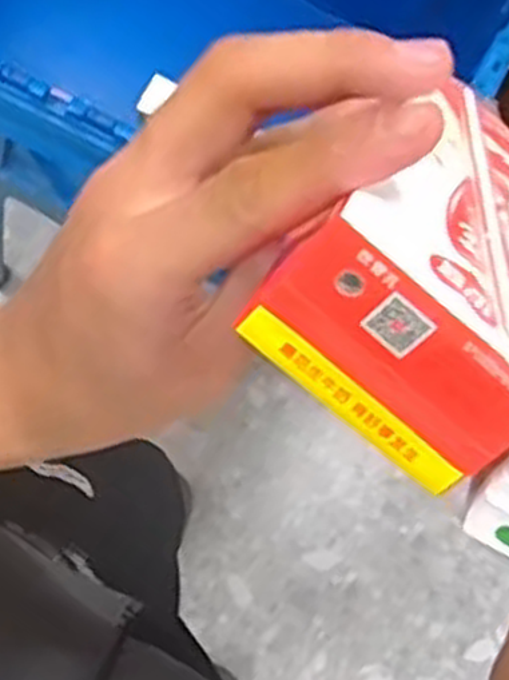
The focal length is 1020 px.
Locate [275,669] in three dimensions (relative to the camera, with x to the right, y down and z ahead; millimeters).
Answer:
(31, 484, 1467)

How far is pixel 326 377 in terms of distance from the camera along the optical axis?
0.758 feet

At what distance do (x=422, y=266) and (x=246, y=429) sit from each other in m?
1.333

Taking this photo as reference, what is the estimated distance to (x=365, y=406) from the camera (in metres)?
0.233

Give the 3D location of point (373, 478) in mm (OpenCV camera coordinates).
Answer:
(175, 208, 1511)

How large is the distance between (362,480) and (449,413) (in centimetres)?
130.3

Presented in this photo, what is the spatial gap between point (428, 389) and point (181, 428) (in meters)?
1.317

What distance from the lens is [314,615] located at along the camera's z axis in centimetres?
149.0

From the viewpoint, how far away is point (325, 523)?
4.939 feet

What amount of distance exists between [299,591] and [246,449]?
22.5cm

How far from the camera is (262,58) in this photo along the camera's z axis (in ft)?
0.809

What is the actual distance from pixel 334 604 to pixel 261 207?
1.340 m

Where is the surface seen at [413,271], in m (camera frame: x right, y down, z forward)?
(0.033, -0.014, 0.214)

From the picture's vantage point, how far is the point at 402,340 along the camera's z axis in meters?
0.218

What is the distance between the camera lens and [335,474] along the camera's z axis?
1.509 m

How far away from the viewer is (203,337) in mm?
286

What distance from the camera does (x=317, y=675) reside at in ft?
4.843
